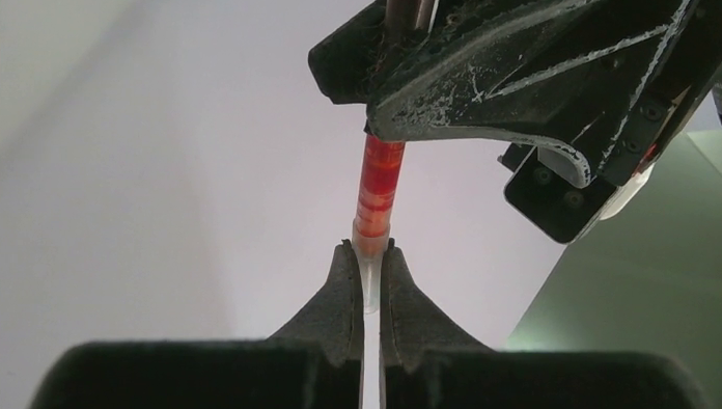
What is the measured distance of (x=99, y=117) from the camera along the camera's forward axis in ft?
2.378

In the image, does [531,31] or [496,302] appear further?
[496,302]

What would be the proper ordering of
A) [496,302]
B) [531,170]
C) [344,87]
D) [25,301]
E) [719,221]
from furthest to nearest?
1. [719,221]
2. [496,302]
3. [25,301]
4. [531,170]
5. [344,87]

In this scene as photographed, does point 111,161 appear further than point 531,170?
Yes

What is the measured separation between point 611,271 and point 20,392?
1303 millimetres

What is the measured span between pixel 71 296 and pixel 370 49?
82.2 centimetres

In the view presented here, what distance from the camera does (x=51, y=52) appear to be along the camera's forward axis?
2.072 ft

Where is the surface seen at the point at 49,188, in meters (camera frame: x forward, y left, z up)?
(0.718, 0.491, 0.026)

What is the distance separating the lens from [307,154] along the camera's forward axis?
0.813 meters

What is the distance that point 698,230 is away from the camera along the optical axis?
1.184 m

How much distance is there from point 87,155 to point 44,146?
61 millimetres

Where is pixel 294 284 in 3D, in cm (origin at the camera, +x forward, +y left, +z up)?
(83.1, 12.2, -14.7)

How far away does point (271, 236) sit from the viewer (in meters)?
0.812

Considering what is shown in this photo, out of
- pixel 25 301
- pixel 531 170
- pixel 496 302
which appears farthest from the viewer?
pixel 496 302

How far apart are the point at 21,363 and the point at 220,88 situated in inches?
21.44

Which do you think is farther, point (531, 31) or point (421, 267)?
point (421, 267)

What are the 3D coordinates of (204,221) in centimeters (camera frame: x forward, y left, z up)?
(78.2, 26.8, -2.9)

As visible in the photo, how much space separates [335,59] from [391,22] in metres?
0.014

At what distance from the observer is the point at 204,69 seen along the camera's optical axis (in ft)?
2.484

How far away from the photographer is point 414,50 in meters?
0.088

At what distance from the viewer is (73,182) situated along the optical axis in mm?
726

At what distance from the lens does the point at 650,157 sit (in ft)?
0.495

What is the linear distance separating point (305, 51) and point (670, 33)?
741 mm
